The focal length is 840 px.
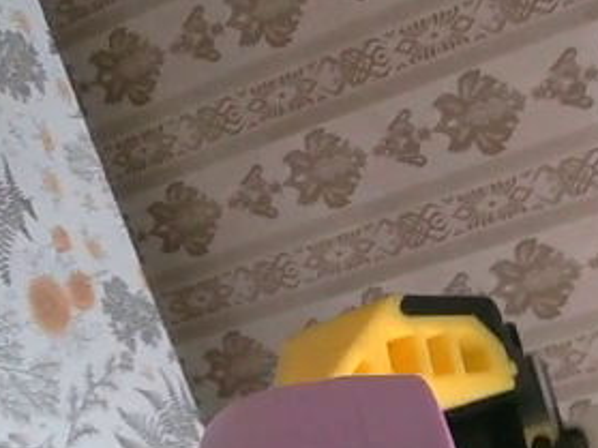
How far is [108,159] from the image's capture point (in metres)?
0.757

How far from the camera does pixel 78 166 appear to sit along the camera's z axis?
0.652m

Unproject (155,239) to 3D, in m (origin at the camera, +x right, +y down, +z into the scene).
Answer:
(-0.129, 0.014, 0.755)

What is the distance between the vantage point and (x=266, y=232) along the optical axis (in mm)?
724

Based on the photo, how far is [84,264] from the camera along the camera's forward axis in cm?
61.7

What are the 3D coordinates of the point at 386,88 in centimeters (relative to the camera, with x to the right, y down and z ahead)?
(7.1, -10.8, 67.7)

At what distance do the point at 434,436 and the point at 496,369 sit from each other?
14.5 centimetres

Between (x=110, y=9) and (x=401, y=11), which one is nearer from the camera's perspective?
(x=401, y=11)

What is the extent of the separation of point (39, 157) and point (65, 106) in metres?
0.073

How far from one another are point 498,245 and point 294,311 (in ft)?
0.605

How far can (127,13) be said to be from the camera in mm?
729

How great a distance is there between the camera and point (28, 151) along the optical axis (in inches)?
23.56

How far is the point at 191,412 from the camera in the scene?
68.6 cm

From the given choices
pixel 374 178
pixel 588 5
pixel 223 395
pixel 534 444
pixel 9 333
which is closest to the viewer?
pixel 534 444

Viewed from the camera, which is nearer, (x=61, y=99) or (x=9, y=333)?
(x=9, y=333)

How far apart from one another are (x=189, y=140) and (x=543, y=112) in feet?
0.974

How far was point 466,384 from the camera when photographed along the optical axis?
207mm

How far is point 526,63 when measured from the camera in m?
0.645

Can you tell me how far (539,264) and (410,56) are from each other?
0.196 m

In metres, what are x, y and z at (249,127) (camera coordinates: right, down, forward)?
(-0.041, -0.081, 0.713)

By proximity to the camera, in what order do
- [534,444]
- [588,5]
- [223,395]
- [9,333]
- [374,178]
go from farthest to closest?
[223,395]
[374,178]
[588,5]
[9,333]
[534,444]

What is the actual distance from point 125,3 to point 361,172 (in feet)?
0.824
